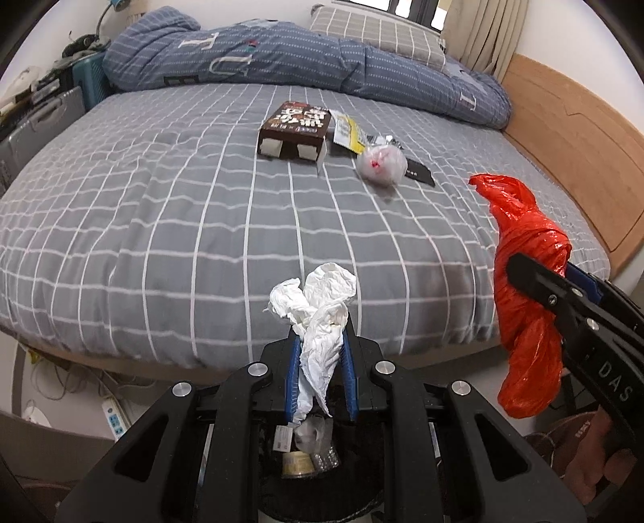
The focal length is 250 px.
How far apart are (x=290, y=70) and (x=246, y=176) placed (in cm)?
64.7

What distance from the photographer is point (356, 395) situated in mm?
67

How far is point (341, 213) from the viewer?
0.880 ft

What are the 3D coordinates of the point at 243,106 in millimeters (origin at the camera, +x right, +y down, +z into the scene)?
(-185, -384, 492)

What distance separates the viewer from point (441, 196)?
34.7 centimetres

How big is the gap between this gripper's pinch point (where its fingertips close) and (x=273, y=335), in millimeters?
78

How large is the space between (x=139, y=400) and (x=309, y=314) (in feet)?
2.400

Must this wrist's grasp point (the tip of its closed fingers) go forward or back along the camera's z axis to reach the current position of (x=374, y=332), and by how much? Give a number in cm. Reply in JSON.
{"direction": "forward", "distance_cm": 8.3}

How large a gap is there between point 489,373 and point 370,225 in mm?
858

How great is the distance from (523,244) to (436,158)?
435mm

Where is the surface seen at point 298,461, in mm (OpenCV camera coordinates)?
(-50, 461, 443)

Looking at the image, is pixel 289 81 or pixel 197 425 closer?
pixel 197 425

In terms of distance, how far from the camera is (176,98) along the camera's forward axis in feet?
1.751

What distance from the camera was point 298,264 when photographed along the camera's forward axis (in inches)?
8.43

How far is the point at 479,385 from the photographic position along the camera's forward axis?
67.0cm

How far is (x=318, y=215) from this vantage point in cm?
26.1

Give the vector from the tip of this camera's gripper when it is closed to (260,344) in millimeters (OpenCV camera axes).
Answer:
(-48, 31, 62)

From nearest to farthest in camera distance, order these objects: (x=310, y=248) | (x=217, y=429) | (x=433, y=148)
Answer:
(x=217, y=429)
(x=310, y=248)
(x=433, y=148)

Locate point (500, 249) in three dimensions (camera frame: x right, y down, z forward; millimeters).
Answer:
(110, -9, 122)

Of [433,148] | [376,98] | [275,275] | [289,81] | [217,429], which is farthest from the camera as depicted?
[376,98]

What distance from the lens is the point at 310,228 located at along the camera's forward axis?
0.801ft

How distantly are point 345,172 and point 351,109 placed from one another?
431 millimetres

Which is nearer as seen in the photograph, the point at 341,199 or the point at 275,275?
the point at 275,275

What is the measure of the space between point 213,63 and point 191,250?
83.3 cm

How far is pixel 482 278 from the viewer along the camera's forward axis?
0.255 meters

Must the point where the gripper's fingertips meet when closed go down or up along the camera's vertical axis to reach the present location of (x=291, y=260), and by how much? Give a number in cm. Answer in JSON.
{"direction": "up", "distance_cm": 3.9}
